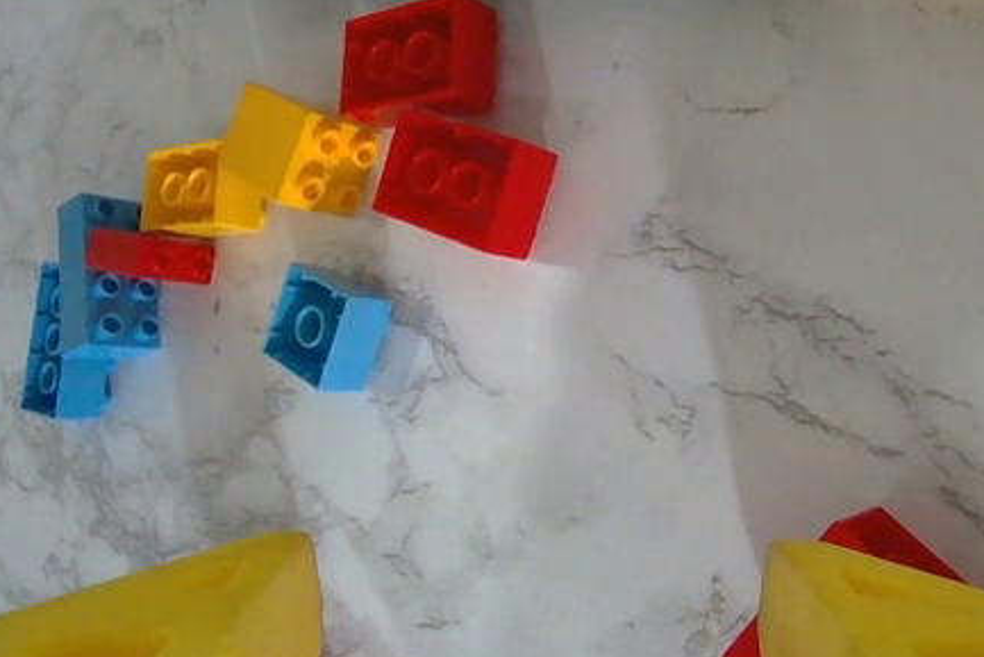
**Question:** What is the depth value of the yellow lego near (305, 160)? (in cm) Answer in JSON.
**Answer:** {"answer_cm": 28.5}

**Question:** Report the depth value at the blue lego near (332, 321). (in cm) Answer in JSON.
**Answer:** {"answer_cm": 27.6}

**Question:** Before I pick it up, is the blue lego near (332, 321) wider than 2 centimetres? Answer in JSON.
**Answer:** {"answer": true}

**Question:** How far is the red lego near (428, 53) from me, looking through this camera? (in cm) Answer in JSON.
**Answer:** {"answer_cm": 27.3}

